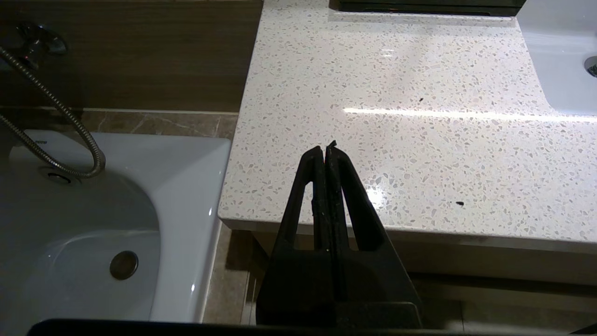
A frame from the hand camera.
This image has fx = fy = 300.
Prompt: Camera distance of the spot at (67, 42)?
a. 0.506 m
b. 0.740 m
Response: a.

Prompt: Camera distance of the spot at (240, 305)?
a. 0.476 m
b. 0.226 m
Response: a.

Prompt: Camera distance of the spot at (100, 31)?
a. 0.480 m
b. 0.115 m
c. 0.235 m
d. 0.980 m
Response: a.

Prompt: Camera distance of the spot at (387, 185)?
a. 1.046 m
b. 0.276 m
c. 0.537 m
d. 2.036 m
Response: b.

